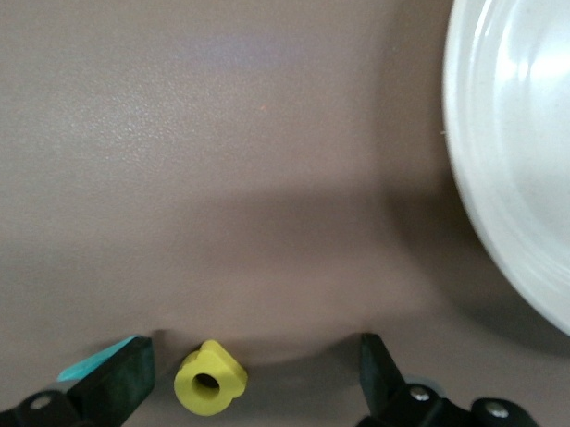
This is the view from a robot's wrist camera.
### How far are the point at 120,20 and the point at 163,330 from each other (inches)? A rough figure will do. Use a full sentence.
A string stretched from the point at 120,20 to the point at 163,330 would measure 5 inches.

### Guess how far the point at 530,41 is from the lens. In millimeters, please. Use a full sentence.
The point at 530,41 has a depth from the camera of 124 millimeters.

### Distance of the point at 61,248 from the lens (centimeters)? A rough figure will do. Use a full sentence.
The camera sees the point at 61,248 at a depth of 14 centimeters.

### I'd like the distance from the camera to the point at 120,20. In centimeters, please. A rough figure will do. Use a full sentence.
The point at 120,20 is at a depth of 13 centimeters.

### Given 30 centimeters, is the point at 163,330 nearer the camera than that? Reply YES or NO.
YES

